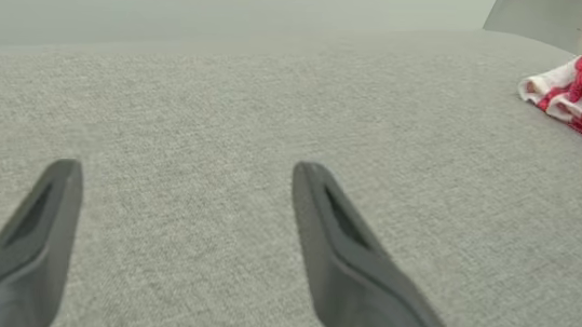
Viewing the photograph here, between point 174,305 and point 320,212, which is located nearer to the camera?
point 320,212

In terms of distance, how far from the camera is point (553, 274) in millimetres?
225

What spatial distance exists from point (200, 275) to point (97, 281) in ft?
0.10

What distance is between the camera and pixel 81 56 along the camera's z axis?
0.937 ft

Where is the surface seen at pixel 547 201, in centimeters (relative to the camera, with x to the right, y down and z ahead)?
(11.6, 1.7, 27.4)

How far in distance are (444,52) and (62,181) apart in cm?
41.4

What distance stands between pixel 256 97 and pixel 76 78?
95 mm

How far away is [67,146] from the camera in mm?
195

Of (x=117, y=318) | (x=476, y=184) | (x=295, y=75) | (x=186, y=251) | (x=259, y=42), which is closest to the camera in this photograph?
(x=117, y=318)

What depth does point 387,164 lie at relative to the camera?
0.843 feet

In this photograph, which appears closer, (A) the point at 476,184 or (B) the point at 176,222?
(B) the point at 176,222

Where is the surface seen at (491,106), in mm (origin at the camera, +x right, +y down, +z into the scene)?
(124, -37, 368)

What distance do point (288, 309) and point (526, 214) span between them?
0.458 ft

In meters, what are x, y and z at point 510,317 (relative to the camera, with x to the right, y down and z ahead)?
(0.070, 0.051, 0.194)

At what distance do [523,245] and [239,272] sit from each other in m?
0.12

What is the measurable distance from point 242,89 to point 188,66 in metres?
0.04

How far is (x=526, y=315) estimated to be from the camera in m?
0.20

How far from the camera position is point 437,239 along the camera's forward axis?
21.8 cm

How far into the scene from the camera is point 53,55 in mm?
278

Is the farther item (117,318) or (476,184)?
(476,184)

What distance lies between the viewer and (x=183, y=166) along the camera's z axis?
20.6 centimetres

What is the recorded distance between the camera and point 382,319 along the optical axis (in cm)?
7.8

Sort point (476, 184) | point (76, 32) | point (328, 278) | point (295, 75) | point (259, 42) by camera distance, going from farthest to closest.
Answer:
1. point (76, 32)
2. point (259, 42)
3. point (295, 75)
4. point (476, 184)
5. point (328, 278)
